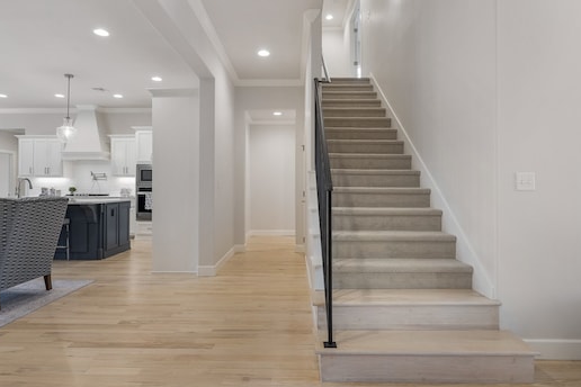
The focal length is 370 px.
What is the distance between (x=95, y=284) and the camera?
4.31 metres

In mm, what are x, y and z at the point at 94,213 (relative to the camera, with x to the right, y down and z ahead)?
(-3045, 301, 5684)

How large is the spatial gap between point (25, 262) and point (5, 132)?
7.01 metres

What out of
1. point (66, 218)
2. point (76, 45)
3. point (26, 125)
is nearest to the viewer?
point (76, 45)

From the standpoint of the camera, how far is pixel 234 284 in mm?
4300

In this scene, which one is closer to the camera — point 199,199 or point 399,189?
point 399,189

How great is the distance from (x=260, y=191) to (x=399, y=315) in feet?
21.2

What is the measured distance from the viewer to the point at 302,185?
644cm

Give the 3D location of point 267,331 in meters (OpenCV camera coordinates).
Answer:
(-0.18, 1.06, 2.85)

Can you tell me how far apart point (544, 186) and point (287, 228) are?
21.6 ft

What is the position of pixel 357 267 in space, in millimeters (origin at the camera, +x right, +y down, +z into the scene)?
(497, 545, 2746)

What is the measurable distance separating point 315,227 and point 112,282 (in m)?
2.70

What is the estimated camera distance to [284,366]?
2.30 m

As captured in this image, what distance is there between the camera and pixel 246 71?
5979 millimetres

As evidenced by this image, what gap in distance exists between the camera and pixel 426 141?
3.52 m

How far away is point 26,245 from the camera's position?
3.59 metres

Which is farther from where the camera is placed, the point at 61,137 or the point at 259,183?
the point at 259,183

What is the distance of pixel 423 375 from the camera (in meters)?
2.09

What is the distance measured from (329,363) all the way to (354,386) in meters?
0.17

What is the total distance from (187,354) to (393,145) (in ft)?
10.1

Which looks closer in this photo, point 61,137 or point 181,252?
point 181,252

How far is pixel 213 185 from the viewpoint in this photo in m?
4.75

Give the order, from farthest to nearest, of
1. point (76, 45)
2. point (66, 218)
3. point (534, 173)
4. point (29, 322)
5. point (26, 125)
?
point (26, 125), point (66, 218), point (76, 45), point (29, 322), point (534, 173)
